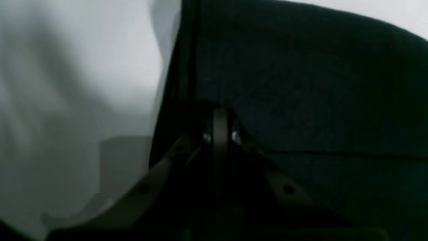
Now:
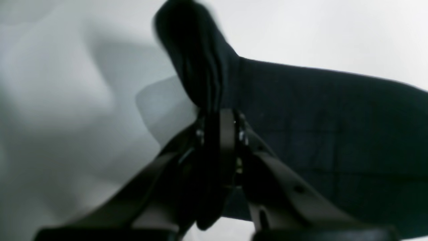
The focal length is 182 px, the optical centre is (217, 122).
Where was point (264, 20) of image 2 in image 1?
out of view
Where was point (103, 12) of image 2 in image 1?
out of view
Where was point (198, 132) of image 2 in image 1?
on the gripper
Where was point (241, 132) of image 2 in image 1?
on the gripper
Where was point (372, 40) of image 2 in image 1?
out of view
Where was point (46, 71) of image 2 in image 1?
out of view
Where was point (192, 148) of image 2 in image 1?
on the gripper
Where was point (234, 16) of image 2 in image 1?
out of view
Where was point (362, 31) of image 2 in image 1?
out of view
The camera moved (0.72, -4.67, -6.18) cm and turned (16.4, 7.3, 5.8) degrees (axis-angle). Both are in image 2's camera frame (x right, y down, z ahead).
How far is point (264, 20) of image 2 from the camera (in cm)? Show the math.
In image 1: out of view, so can't triangulate
Depth ≈ 22.3 cm
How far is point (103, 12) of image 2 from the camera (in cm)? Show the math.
In image 1: out of view, so can't triangulate
Depth ≈ 22.0 cm
